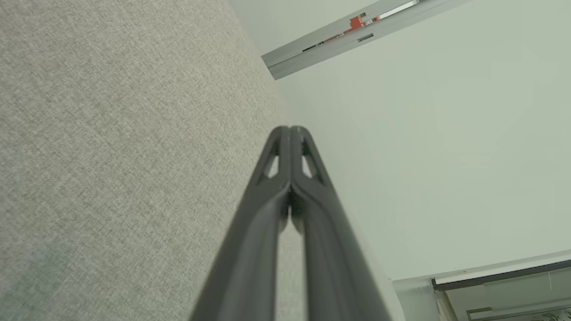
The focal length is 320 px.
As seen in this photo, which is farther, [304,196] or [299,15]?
[299,15]

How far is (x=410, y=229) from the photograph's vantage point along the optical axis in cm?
110.5

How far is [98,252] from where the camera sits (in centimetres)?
15.9

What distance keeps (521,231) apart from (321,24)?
929 mm

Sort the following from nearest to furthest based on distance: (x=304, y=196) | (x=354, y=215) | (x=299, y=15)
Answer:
(x=304, y=196) < (x=299, y=15) < (x=354, y=215)

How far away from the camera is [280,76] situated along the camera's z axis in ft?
2.566

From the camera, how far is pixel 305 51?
2.411 feet

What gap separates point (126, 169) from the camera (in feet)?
0.594

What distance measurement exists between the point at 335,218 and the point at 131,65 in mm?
184

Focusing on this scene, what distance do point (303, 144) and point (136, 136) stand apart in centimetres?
13.4

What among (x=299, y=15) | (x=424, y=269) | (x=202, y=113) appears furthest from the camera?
(x=424, y=269)

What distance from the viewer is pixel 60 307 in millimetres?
141

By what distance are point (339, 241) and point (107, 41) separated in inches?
7.56

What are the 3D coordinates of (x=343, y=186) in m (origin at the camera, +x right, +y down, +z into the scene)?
(0.177, 0.077, 0.996)

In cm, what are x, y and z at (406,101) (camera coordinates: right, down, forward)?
(30.0, -14.6, 78.9)

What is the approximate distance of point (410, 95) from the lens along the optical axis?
2.551ft

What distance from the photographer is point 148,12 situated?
227mm

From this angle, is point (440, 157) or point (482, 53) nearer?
point (482, 53)

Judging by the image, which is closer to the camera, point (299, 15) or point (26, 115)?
point (26, 115)

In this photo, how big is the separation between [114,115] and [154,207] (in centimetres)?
5.9

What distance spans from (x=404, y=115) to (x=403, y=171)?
193mm

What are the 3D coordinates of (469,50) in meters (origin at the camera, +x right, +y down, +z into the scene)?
(0.408, -0.243, 0.688)

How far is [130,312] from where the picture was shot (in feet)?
0.551
